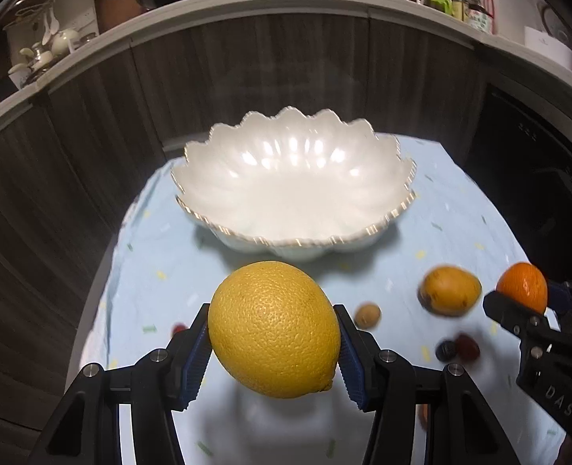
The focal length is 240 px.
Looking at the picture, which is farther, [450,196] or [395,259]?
[450,196]

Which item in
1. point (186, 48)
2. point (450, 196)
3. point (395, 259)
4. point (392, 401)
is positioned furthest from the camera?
point (186, 48)

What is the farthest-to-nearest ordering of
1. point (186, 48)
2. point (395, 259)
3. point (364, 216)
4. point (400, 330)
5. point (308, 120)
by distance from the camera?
point (186, 48) > point (308, 120) > point (364, 216) > point (395, 259) > point (400, 330)

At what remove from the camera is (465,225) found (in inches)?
10.51

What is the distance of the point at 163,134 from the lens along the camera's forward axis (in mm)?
596

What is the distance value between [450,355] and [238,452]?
7.54 inches

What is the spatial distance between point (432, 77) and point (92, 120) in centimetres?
99.4

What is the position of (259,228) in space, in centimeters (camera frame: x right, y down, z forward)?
(-2.9, -0.4, 27.2)

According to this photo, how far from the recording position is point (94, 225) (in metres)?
0.736

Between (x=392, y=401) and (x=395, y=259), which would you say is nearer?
(x=392, y=401)

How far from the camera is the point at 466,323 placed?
18.2cm

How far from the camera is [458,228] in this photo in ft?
0.871

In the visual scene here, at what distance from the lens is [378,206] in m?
0.273

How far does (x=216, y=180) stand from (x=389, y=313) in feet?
0.863

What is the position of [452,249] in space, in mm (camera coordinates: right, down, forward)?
(201, 18, 245)

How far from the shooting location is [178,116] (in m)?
0.565

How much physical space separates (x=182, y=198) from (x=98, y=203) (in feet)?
2.628

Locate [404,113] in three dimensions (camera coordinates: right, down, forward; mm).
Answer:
(348, -350, 593)

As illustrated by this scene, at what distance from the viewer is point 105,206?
2.455ft

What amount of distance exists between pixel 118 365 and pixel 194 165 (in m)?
0.250

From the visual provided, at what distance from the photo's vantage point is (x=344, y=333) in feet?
0.289

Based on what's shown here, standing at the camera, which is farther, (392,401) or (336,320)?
(336,320)
